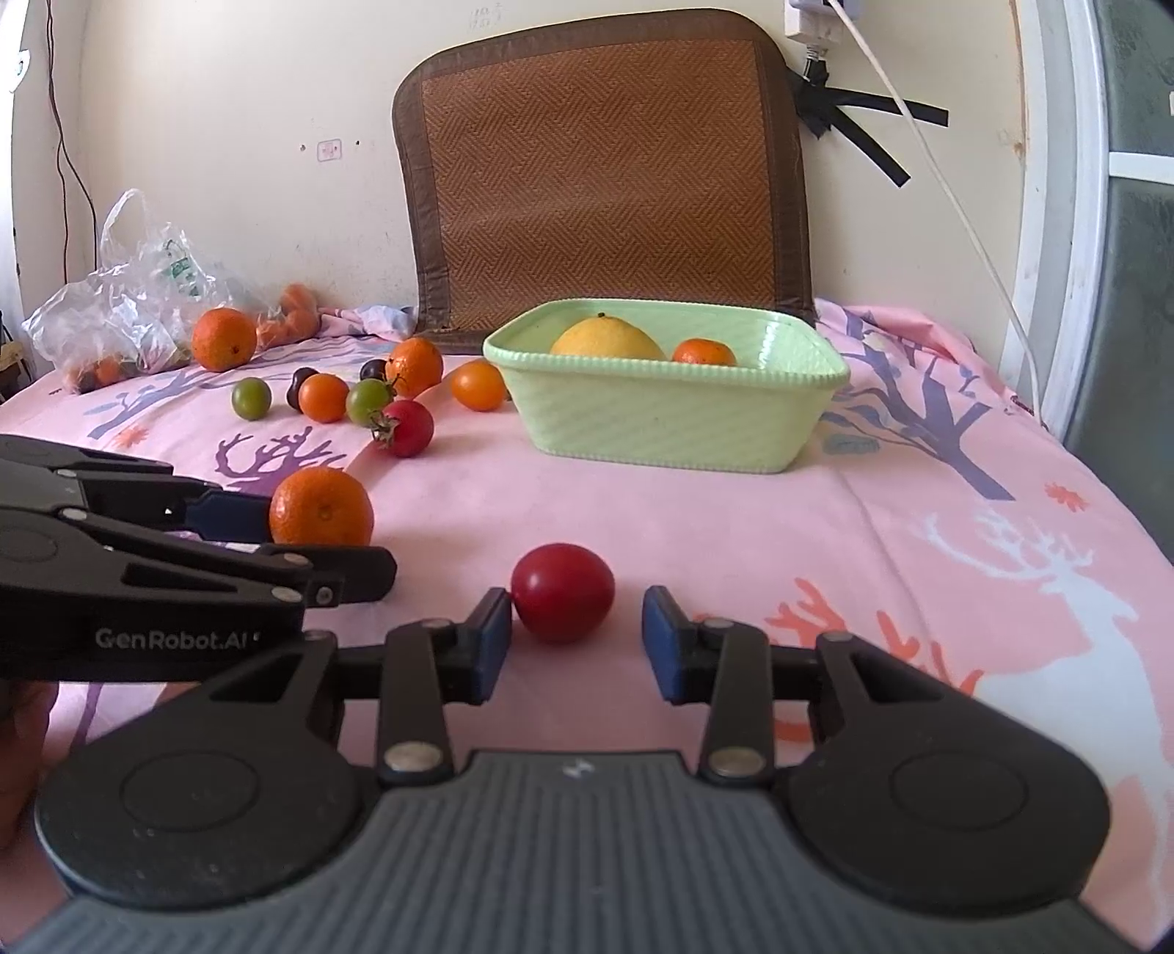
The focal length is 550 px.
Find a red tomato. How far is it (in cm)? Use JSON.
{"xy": [562, 593], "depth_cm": 14.1}
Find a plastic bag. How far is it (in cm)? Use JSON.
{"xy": [133, 294], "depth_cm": 45.8}
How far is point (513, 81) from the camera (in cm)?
42.3
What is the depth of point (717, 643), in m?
0.094
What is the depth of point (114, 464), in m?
0.141
